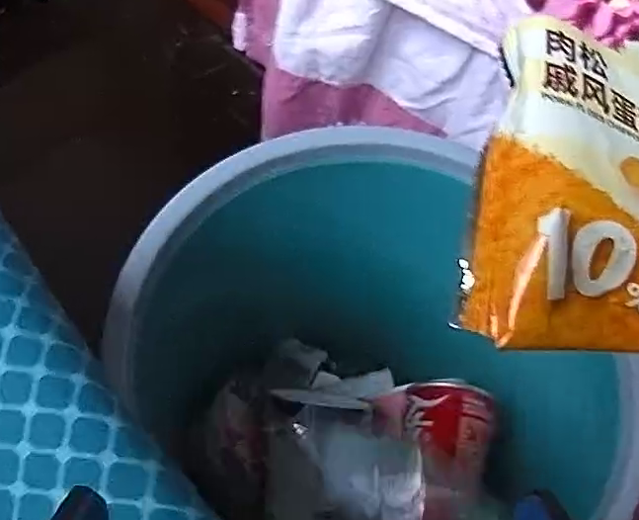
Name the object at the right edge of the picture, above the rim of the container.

an orange and cream food packet

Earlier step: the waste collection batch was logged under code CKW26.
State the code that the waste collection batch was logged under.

CKW26

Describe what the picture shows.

An orange and cream food packet is held over a teal bin with a red can and other rubbish inside, with pink and white fabric behind it.

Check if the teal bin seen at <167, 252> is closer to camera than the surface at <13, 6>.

yes

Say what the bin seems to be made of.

The bin seems to be made of plastic.

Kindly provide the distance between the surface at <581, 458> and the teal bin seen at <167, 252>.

212 mm

